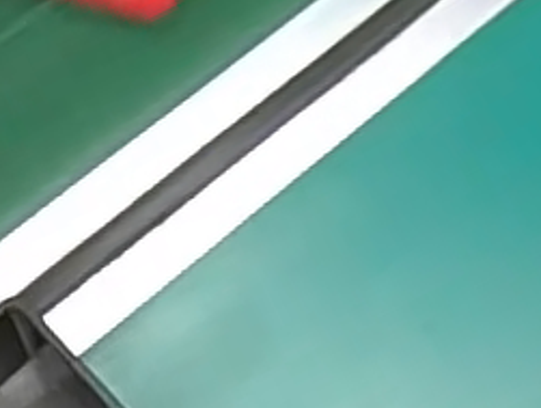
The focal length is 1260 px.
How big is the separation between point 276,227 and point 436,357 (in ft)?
0.19

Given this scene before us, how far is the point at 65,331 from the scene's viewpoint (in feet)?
1.13

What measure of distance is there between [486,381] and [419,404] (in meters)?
0.02

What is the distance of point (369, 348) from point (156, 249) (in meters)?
0.07

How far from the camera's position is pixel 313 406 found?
1.169 feet

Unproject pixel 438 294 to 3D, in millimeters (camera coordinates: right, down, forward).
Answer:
(48, 26, 370)

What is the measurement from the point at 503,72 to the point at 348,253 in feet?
0.25

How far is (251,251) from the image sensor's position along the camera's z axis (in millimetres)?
367

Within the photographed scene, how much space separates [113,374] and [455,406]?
9.5cm

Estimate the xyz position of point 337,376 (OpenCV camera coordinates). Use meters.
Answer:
(0.018, 0.048, 0.360)

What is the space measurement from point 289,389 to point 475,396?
2.03 inches

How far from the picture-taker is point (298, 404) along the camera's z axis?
355 mm

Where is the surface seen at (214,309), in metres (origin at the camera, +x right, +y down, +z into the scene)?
(-0.016, 0.030, 0.359)

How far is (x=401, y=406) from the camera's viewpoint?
0.36 metres

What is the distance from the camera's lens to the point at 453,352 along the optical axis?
14.38 inches

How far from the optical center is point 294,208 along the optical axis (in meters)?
0.37

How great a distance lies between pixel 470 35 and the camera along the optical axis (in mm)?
389

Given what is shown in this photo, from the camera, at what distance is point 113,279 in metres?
0.35
